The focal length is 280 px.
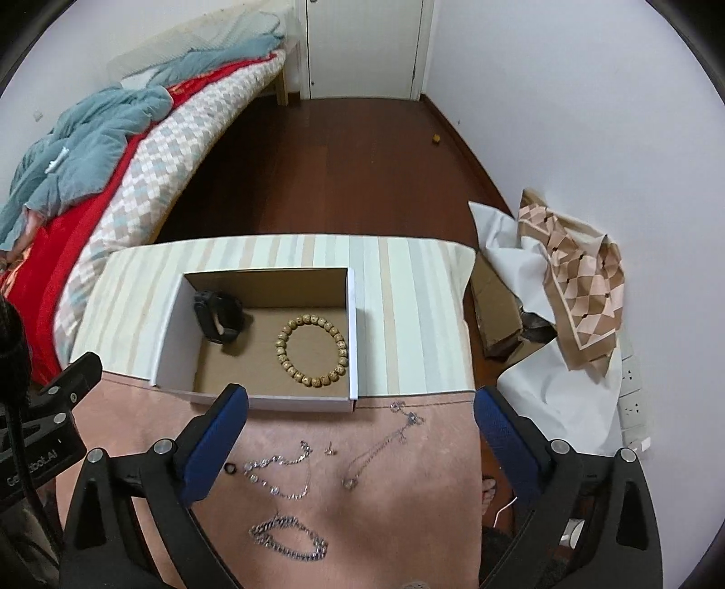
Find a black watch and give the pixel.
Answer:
(218,317)

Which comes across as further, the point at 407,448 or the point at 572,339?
the point at 572,339

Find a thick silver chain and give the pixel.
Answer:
(290, 542)

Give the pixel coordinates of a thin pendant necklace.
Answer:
[381, 446]

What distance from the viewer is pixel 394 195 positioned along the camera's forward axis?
1085mm

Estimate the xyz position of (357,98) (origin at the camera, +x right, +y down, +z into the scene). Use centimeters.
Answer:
(-2.2, -161.3, 170.3)

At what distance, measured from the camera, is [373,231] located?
3.210 feet

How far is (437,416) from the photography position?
0.255 meters

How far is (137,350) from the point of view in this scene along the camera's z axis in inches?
10.57

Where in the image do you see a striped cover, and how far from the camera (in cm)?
[408, 317], 30.7 cm

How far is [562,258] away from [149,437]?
0.916m

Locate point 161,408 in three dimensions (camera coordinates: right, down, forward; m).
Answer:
(-0.222, 0.112, 0.239)

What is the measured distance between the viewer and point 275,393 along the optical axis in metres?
0.259

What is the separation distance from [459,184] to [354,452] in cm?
126.4

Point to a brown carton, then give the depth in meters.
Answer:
[494, 308], 0.664 meters

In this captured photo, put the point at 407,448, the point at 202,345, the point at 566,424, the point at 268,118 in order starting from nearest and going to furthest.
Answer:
the point at 407,448
the point at 202,345
the point at 566,424
the point at 268,118

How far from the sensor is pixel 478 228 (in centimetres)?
77.7

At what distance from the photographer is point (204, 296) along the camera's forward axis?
0.221 m

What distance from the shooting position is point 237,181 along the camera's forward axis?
1.114 metres

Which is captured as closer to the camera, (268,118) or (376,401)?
(376,401)

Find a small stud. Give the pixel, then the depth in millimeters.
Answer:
(330, 450), 236 millimeters

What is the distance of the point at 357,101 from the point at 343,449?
2181 millimetres

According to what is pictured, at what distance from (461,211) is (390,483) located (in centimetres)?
109.2
